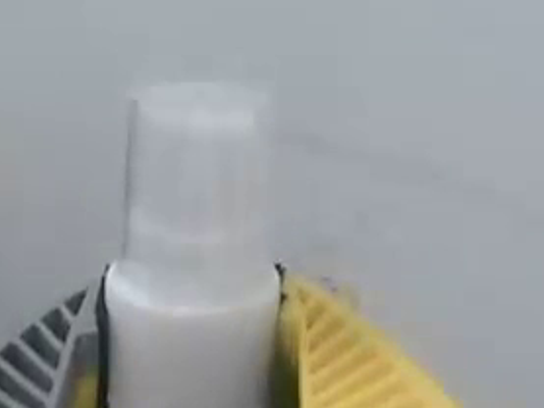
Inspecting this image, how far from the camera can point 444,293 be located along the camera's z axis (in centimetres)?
78.6

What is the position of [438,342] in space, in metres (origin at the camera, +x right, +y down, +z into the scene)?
(0.144, 0.119, 0.795)

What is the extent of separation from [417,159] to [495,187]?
76 mm

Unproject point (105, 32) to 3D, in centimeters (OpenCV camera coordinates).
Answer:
(-19.7, -20.3, 103.5)

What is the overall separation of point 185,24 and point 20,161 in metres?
0.351

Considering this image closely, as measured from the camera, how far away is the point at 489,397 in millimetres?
767

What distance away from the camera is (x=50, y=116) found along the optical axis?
1.117m

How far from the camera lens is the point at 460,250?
2.532ft

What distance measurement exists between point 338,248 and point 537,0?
0.948 feet

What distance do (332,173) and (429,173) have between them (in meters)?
0.102

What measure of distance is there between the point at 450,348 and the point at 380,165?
169mm

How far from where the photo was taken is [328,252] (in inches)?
33.92

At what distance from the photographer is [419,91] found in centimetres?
78.1

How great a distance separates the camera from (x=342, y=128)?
32.92 inches

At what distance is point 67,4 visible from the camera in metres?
1.075

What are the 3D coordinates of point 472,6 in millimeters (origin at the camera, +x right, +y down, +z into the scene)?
(166, -163, 741)

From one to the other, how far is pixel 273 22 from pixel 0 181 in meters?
0.517

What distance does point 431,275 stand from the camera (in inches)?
31.24
